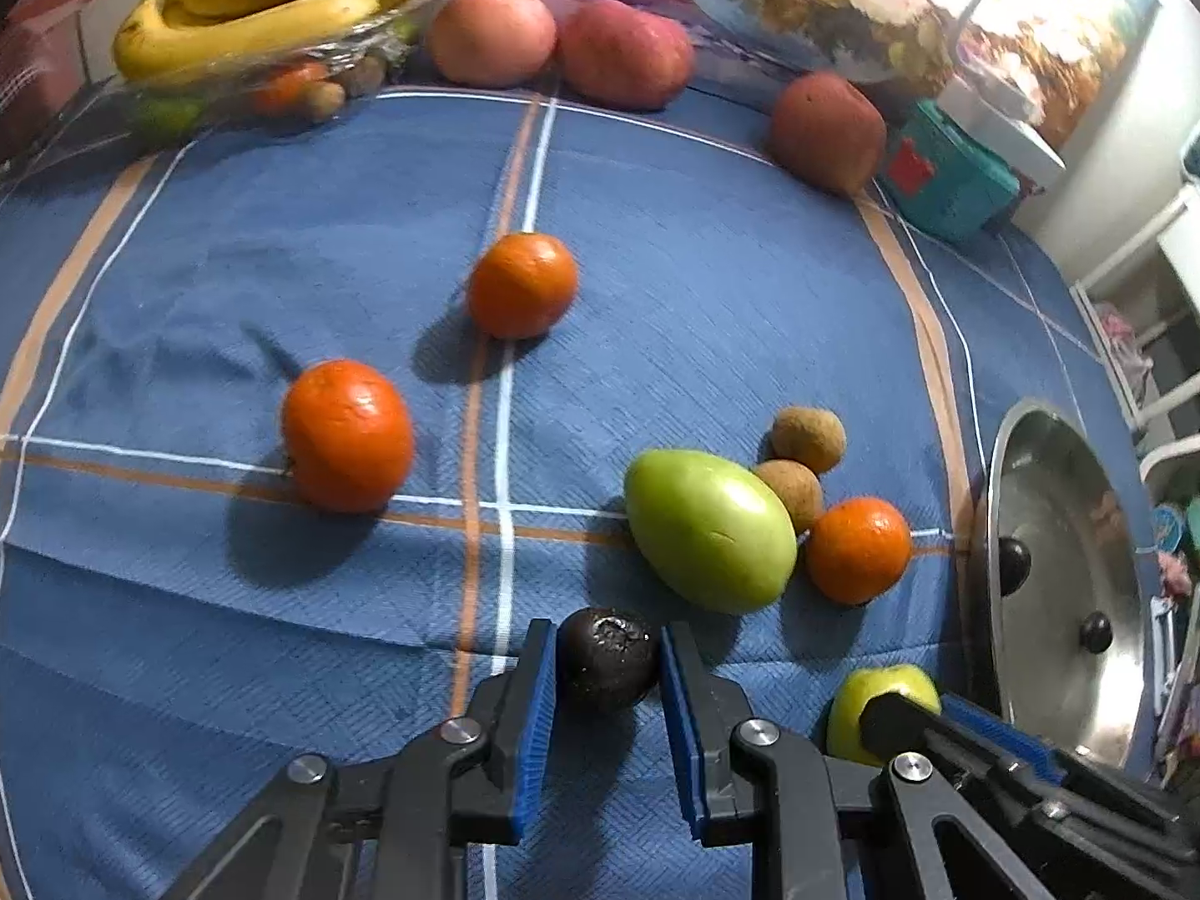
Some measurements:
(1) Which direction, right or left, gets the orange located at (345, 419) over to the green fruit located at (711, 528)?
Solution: right
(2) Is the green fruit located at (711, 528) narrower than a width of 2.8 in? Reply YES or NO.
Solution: YES
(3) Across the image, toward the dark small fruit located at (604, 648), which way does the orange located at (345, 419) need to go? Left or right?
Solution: right
